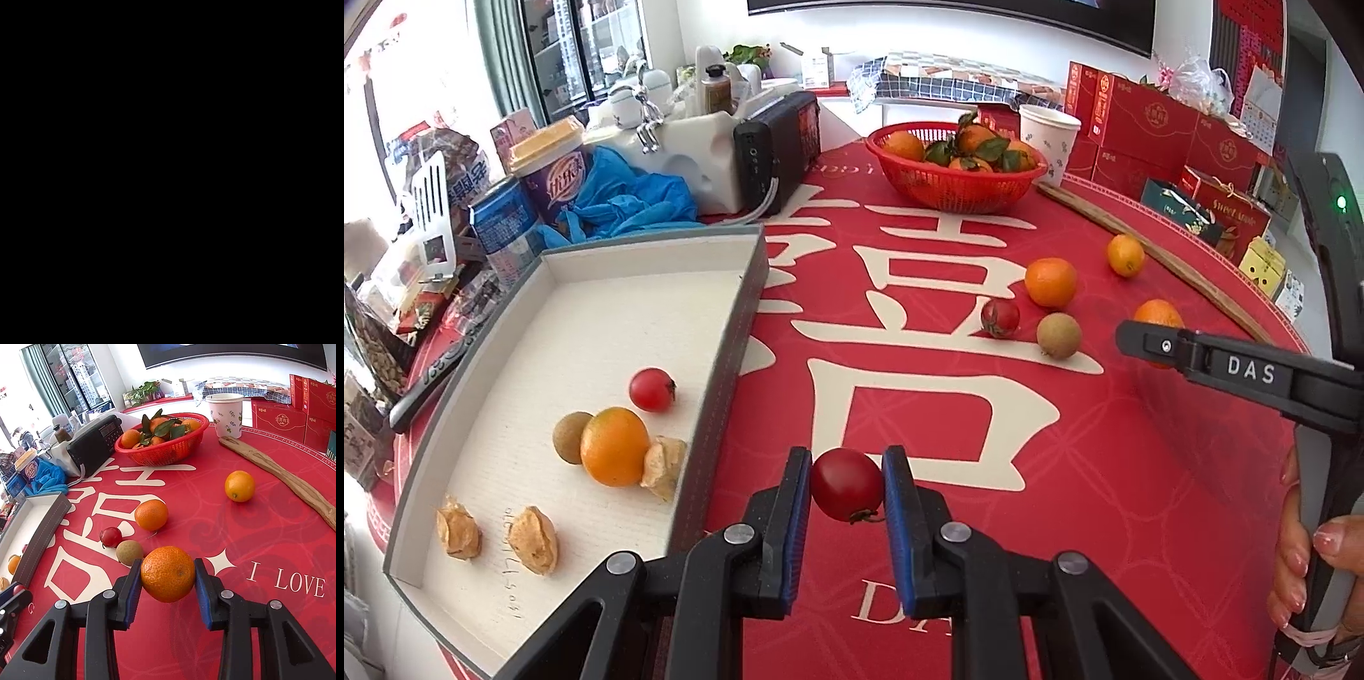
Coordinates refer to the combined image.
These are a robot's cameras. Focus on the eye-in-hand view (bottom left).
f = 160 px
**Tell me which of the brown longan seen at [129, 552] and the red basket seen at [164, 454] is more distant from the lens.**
the red basket

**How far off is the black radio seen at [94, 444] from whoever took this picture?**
30.5 centimetres

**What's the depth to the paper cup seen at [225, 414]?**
22.8 centimetres

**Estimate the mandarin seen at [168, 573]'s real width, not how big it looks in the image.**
3.4 centimetres

